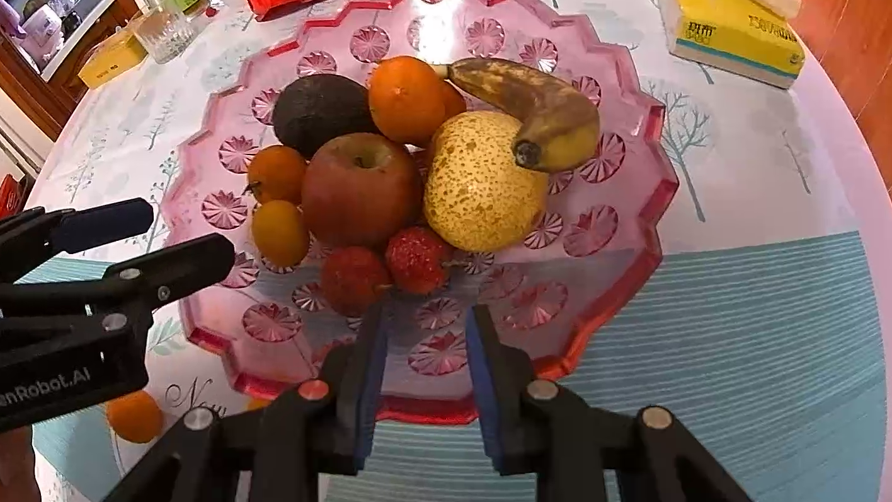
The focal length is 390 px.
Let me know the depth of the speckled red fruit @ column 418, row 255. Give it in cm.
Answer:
By my estimate, the speckled red fruit @ column 418, row 255 is 17.8 centimeters from the camera.
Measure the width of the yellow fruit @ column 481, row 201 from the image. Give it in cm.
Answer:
The yellow fruit @ column 481, row 201 has a width of 5.4 centimeters.
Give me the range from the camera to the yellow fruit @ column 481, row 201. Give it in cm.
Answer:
The picture puts the yellow fruit @ column 481, row 201 at a depth of 16.2 centimeters.
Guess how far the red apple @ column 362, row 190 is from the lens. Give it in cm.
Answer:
Relative to the camera, the red apple @ column 362, row 190 sits at a depth of 18.2 centimeters.
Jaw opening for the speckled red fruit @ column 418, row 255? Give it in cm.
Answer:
The real-world width of the speckled red fruit @ column 418, row 255 is close to 3.0 centimeters.
